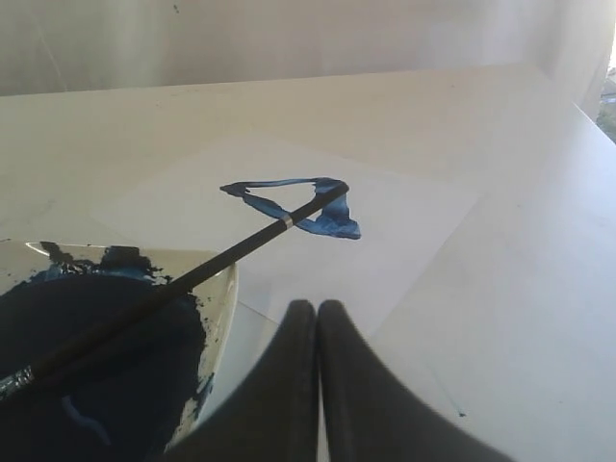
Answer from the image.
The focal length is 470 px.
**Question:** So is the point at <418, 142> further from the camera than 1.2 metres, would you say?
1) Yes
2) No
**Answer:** 2)

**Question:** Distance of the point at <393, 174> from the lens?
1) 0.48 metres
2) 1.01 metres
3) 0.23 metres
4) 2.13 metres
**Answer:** 1)

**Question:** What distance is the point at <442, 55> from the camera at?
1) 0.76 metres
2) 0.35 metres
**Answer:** 1)

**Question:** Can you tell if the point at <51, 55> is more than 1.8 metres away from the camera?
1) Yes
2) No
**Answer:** 2)

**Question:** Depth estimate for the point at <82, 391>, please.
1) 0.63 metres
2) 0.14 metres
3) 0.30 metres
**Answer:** 3)

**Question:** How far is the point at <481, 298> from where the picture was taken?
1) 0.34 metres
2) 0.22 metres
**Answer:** 1)

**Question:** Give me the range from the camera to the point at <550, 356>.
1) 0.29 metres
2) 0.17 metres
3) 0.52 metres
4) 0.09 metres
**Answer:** 1)

